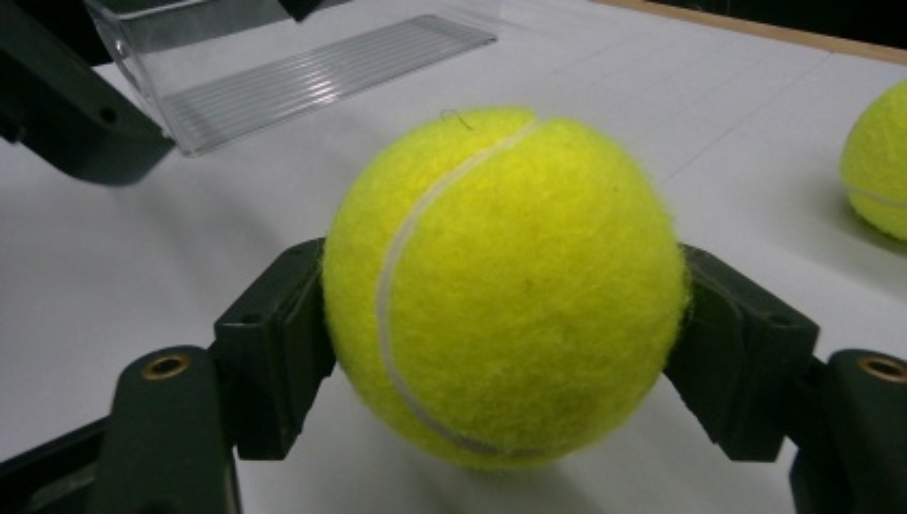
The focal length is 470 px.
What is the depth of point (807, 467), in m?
0.06
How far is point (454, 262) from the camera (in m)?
0.05
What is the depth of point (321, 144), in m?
0.26
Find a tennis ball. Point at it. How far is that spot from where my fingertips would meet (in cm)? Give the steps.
Where the fingertips would meet: pixel (489, 283), depth ≈ 11.2 cm
Tennis ball: pixel (505, 270), depth ≈ 5.2 cm
Forward = object depth − fingertip depth = 5.2 − 11.2 = -6.0 cm
Right of the fingertips ≈ -0.3 cm
Down from the fingertips ≈ -0.5 cm
Distance = √(forward² + right² + down²) = √((-6.0)² + (-0.3)² + (-0.5)²) = 6.0 cm
